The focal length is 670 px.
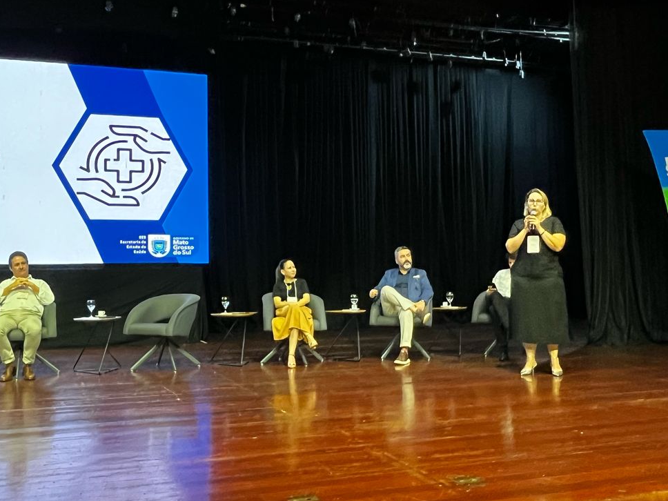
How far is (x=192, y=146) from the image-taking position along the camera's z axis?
25.3 ft

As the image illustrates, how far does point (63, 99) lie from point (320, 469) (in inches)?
235

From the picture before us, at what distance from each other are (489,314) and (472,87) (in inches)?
201

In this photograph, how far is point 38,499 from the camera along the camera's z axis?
214cm

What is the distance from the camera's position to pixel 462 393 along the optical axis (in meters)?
4.23

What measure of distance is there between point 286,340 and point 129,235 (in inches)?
83.5

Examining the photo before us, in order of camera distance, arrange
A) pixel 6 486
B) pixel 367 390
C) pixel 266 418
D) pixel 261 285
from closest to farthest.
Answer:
pixel 6 486
pixel 266 418
pixel 367 390
pixel 261 285

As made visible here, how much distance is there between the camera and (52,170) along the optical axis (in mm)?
6988

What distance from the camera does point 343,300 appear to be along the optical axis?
9.10 metres

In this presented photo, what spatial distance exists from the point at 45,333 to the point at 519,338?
12.0 ft

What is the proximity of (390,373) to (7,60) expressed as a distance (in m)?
5.18

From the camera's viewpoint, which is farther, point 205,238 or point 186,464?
point 205,238

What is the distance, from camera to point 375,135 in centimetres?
947

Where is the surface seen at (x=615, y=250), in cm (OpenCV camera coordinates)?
(294, -1, 733)

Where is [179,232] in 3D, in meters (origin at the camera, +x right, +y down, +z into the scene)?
(-1.77, -0.21, 7.56)

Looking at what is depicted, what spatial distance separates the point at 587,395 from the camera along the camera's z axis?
13.6ft

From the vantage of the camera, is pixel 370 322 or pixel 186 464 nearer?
pixel 186 464

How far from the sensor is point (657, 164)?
685 cm

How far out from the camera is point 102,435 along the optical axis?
3.09 metres

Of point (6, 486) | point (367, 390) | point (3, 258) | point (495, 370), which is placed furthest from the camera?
point (3, 258)

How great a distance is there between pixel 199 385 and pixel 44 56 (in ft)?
15.4

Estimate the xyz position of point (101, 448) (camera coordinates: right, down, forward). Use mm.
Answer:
(-988, 839, 2821)
